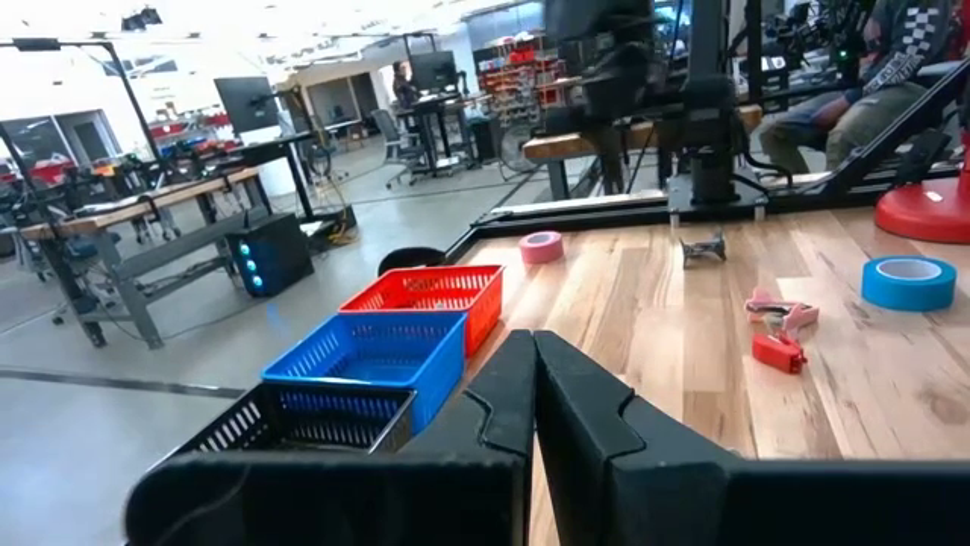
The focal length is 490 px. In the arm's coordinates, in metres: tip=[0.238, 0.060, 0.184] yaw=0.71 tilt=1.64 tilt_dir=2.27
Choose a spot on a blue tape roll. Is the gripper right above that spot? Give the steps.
Blue tape roll: at (907, 281)
Going straight down, the gripper lands: below the picture
Offset right in the picture ≈ 0.310 m
Offset up in the picture ≈ 0.278 m
Picture right, in the arm's axes = (cos(yaw), sin(yaw)) = (cos(0.71), sin(0.71)) = (0.758, 0.652)
Picture up, in the arm's axes = (-sin(yaw), cos(yaw)) = (-0.652, 0.758)
Move = offset right × picture right + offset up × picture up = 0.310 × (0.758, 0.652) + 0.278 × (-0.652, 0.758) = (0.054, 0.413) m
Target = tip + move = (0.238, 0.060) + (0.054, 0.413) = (0.292, 0.473) m
Length of the move = √(0.054² + 0.413²) = 0.417 m
Lined up (within 0.02 m)? 0.417 ≥ 0.02, so no
